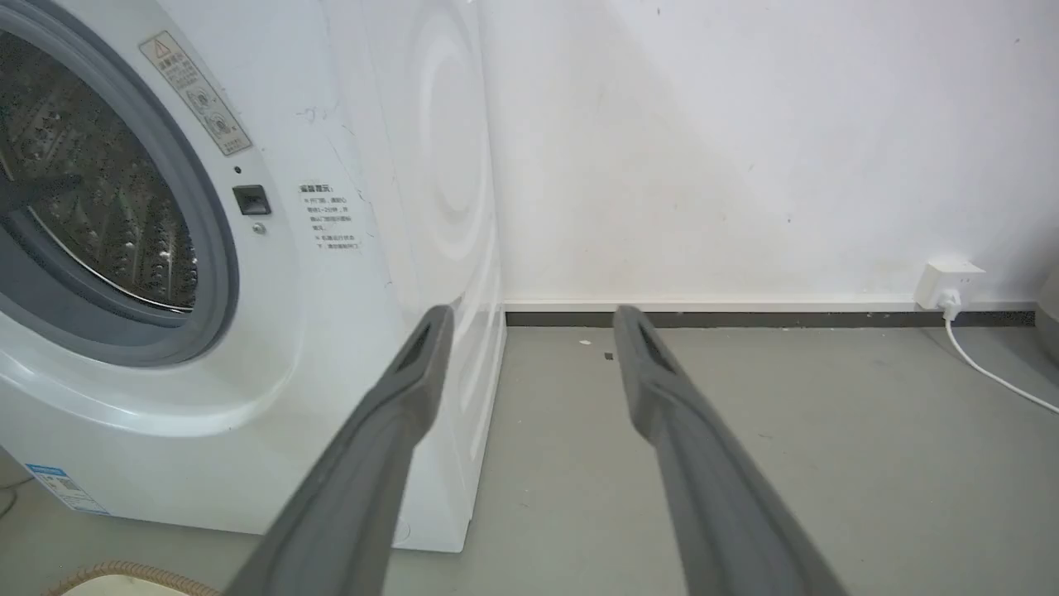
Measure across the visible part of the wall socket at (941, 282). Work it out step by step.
True span ≈ 10.0 cm
Edges: (923, 275), (970, 295)
Apparent span = √((970 - 923)² + (295 - 275)²) = 51 px
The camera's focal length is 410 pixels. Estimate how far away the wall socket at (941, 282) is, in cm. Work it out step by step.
Depth = focal length × true span / apparent span = 410 × 10.0 / 51 = 80.4 cm
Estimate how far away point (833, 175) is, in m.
0.72
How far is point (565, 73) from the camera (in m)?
0.68
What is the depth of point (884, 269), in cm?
80.8
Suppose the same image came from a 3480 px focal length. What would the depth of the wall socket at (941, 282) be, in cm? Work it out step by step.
Depth = focal length × true span / apparent span = 3480 × 10.0 / 51 = 682.4 cm
